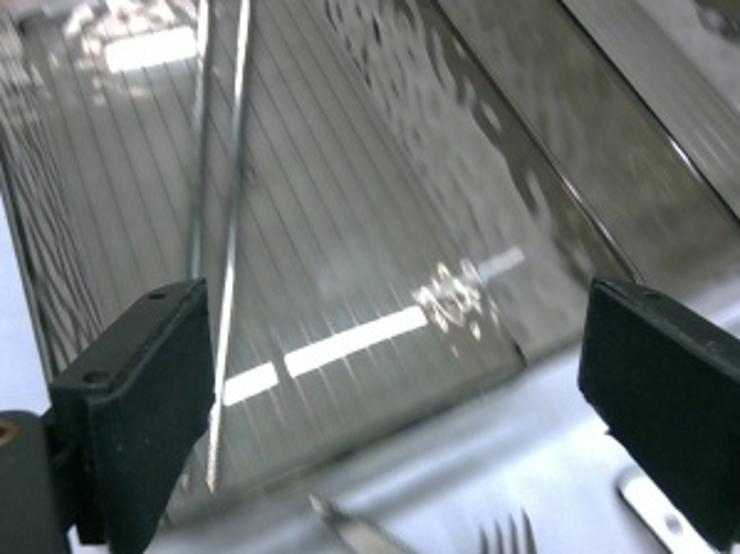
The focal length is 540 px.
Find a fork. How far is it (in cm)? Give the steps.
Pixel: (508, 547)
Edges: (481, 540), (533, 540)
Apparent size = 533 - 481 = 52 px
Physical size ≈ 1.9 cm
Depth = focal length · physical size / apparent size = 540 · 1.9 / 52 = 19.7 cm
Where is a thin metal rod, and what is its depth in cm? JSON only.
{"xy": [246, 3], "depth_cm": 28.7}
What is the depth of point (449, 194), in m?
0.250
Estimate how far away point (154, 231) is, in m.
0.223
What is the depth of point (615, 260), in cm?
24.8
